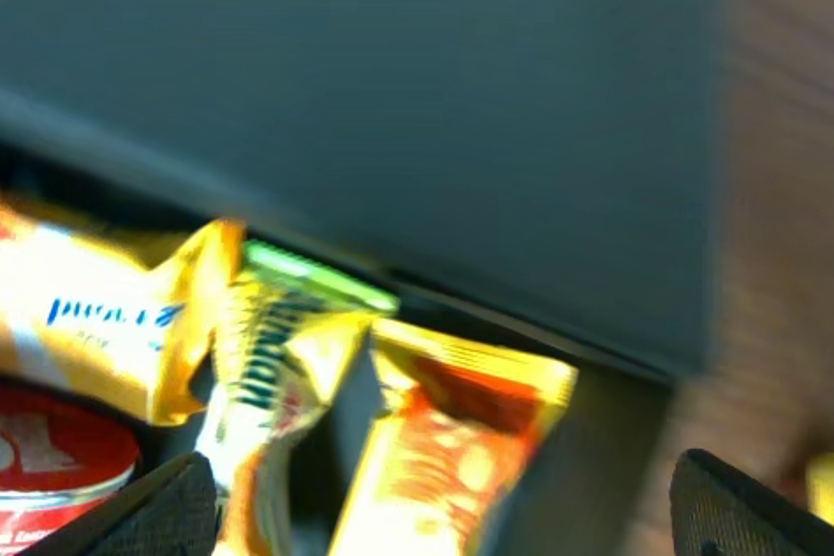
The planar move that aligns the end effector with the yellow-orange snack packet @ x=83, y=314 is ten centimetres to the left and zero centimetres up.
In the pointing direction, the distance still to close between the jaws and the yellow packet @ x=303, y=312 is seven centimetres.
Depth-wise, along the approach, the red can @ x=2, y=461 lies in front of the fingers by three centimetres.
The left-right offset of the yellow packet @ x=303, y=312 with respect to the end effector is four centimetres to the left.
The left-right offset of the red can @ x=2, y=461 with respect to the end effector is ten centimetres to the left.
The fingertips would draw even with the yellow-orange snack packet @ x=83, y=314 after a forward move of six centimetres.
